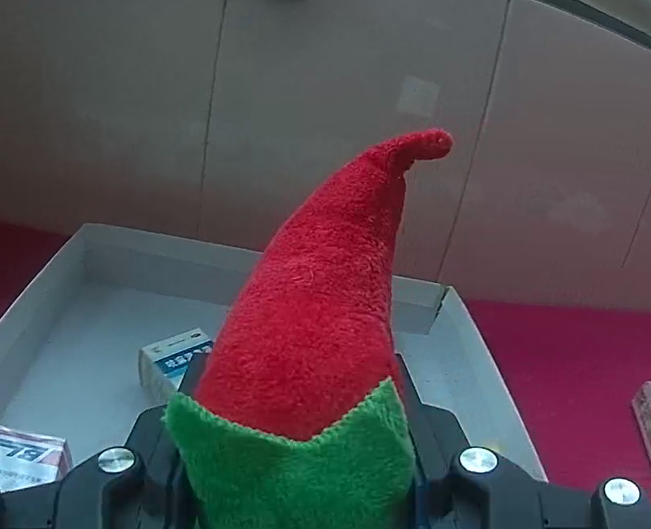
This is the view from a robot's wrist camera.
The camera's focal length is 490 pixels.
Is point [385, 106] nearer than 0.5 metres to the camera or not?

Yes

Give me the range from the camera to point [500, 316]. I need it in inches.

Approximately 15.4 inches.

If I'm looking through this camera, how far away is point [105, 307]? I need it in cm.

28.6 centimetres or so.

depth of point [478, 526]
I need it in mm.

Roughly 69 millimetres.

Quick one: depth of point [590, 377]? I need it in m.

Approximately 0.332 metres.

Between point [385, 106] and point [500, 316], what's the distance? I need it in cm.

Roughly 19.5 centimetres.

